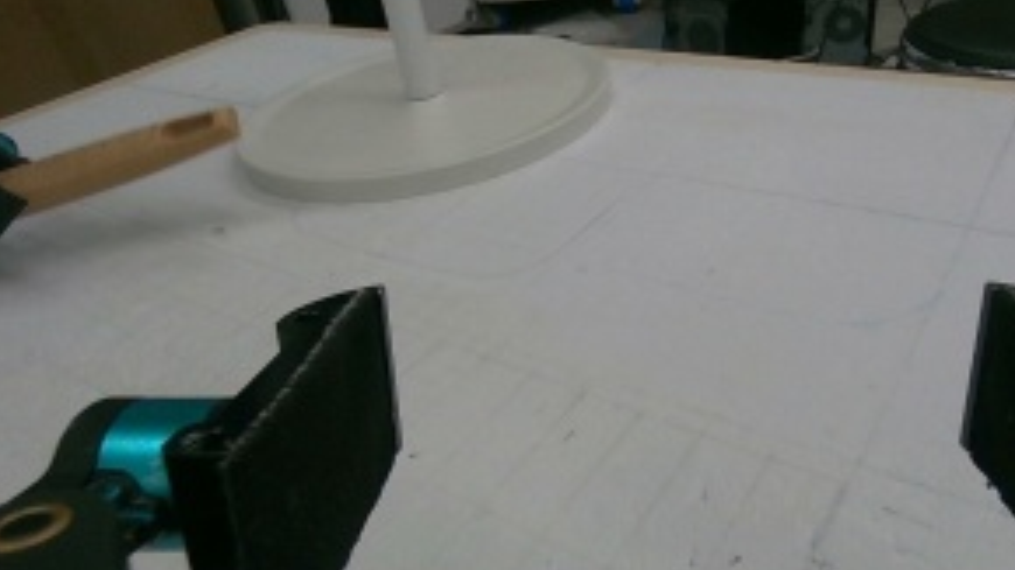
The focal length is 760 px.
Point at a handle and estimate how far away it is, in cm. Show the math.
Location: (124, 159)
Endpoints: (14, 193), (236, 119)
Span in the image = √((236 − 14)² + (193 − 119)²) = 234 px
True span ≈ 9.9 cm
Distance = focal length × true span / span in the image = 760 × 9.9 / 234 = 32.2 cm
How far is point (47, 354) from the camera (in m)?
0.284
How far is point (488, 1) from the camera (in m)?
2.810
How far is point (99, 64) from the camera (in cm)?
181.0
